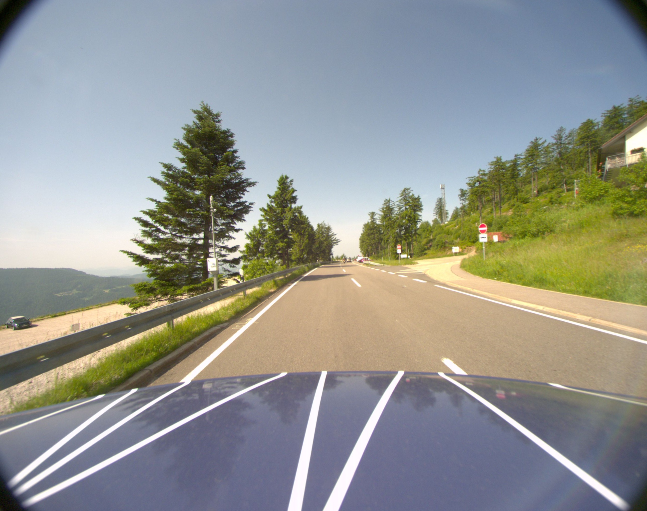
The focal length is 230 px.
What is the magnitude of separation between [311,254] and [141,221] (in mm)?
51502

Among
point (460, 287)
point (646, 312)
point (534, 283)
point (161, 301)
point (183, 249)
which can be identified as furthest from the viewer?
point (183, 249)

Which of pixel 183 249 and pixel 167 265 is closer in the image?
pixel 167 265

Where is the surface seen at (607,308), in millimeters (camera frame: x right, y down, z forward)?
(7318, 1302, 5872)

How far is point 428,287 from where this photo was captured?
11.1 metres

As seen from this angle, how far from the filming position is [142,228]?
12.2m

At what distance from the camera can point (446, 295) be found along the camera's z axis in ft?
29.0

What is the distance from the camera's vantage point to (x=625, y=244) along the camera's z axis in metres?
10.7

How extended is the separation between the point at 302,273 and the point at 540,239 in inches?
789

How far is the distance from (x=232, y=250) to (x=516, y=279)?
15770 mm

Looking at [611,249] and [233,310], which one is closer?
[233,310]

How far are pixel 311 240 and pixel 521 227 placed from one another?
126ft

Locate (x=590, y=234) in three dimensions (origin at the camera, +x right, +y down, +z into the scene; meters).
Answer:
(16.78, -1.46, 14.31)

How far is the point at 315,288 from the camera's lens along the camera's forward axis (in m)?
12.2

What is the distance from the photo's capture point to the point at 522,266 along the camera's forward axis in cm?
1043

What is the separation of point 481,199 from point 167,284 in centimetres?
7592

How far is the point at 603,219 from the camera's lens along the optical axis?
15944mm

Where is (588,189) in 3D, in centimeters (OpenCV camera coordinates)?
(2439, -639, 2103)

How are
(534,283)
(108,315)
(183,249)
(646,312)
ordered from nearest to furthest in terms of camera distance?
1. (646,312)
2. (534,283)
3. (183,249)
4. (108,315)

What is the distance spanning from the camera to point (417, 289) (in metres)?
10.7

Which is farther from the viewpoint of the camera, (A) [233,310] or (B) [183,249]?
(B) [183,249]

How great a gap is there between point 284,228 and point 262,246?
8.94 metres

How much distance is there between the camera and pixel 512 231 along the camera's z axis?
19.5m
